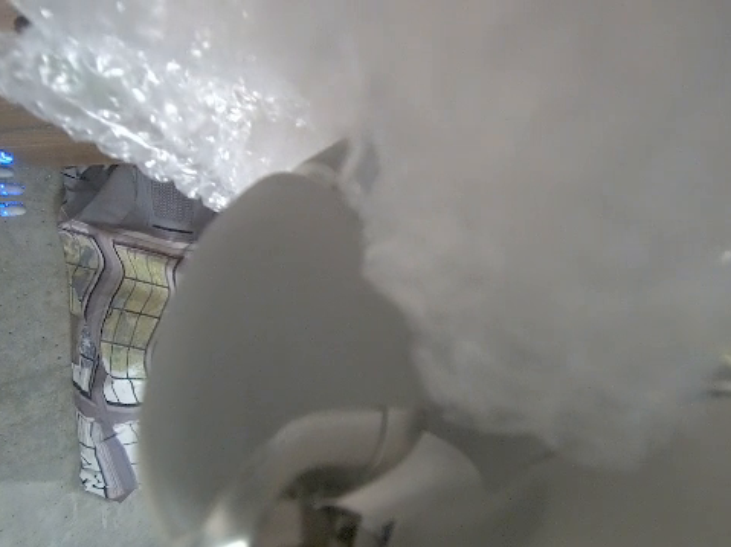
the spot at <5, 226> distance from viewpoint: 857mm
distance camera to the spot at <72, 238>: 917mm
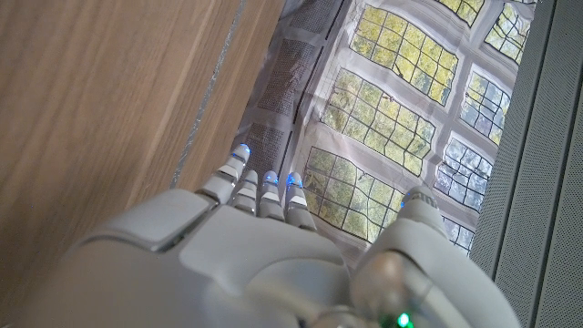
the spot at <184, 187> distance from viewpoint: 350mm
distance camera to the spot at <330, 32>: 577mm
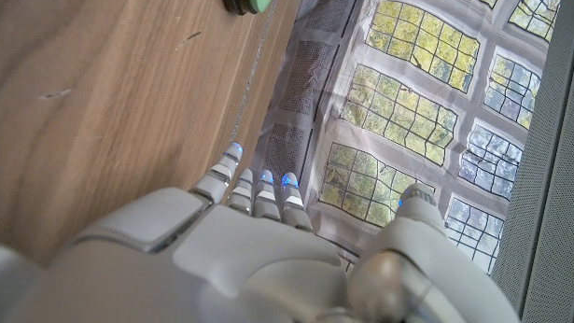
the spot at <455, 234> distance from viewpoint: 601mm
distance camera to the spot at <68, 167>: 108mm
